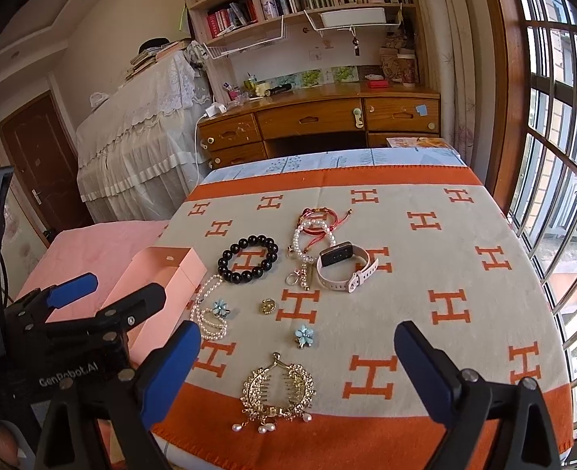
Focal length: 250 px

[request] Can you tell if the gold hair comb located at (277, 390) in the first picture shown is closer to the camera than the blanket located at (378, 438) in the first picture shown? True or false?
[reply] false
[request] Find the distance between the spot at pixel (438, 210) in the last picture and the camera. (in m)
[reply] approximately 0.336 meters
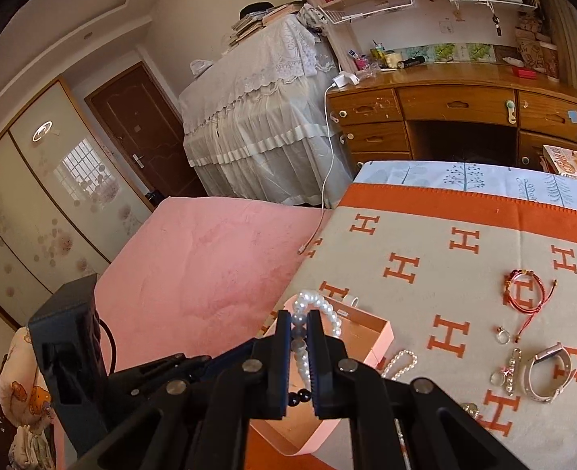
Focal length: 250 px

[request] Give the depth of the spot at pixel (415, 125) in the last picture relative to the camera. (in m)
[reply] approximately 0.910 meters
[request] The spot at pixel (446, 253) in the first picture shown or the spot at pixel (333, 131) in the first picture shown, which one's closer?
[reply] the spot at pixel (446, 253) in the first picture shown
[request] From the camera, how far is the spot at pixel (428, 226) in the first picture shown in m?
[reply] approximately 0.317 meters
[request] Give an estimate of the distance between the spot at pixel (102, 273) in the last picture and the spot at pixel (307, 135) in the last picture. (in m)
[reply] approximately 2.322 meters
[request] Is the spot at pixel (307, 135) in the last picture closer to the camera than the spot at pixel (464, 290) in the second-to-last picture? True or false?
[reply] false
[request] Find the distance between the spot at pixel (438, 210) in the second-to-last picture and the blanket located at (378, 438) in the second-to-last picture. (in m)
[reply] approximately 0.328 meters
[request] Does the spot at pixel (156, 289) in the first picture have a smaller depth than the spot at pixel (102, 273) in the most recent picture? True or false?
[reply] true
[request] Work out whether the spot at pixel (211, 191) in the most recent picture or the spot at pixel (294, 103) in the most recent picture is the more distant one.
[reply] the spot at pixel (211, 191) in the most recent picture
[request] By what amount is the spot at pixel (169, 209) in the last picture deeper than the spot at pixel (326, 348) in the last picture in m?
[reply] approximately 1.428 meters
